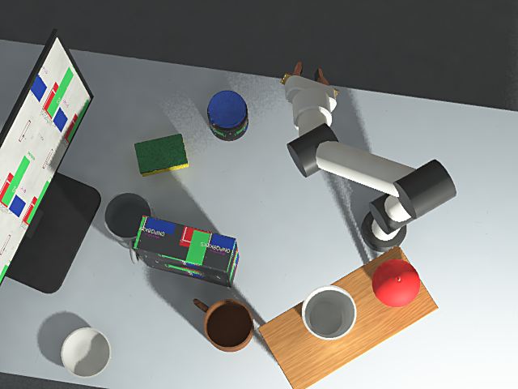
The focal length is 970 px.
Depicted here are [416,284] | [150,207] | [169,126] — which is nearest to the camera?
[416,284]

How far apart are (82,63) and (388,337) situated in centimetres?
82.7

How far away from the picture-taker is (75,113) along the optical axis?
1766 millimetres

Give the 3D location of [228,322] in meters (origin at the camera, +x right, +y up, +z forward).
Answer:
(-0.056, -0.239, 1.807)

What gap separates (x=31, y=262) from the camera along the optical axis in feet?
6.006

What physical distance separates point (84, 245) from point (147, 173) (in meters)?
0.183

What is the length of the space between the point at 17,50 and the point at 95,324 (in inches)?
22.53

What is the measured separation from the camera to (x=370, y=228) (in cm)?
181.4

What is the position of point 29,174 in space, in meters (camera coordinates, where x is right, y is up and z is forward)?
(-0.392, 0.034, 1.659)

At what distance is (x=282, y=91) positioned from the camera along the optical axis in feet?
6.279

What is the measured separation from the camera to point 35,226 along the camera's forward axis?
183.7cm

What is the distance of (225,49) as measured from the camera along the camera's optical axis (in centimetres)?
282.6

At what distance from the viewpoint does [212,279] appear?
1.783 m

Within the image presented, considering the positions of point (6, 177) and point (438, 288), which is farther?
point (438, 288)

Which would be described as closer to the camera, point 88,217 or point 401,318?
point 401,318

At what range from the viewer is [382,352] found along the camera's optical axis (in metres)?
1.796

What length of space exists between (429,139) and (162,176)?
20.59 inches
